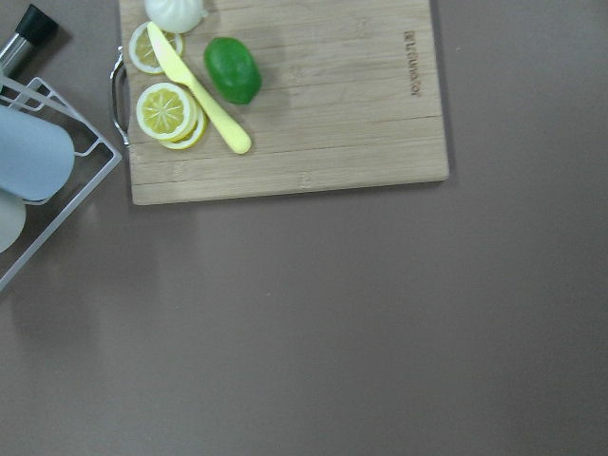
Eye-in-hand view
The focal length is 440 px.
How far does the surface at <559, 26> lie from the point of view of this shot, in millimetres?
Approximately 455 mm.
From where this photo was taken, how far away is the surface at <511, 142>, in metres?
Close to 0.453 m.
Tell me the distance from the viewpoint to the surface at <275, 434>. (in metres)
Roughly 0.459 m from the viewpoint.
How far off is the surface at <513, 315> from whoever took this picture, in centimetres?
44.4 cm, roughly.
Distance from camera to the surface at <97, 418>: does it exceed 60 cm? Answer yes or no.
No
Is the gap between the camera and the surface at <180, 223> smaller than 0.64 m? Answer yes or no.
Yes
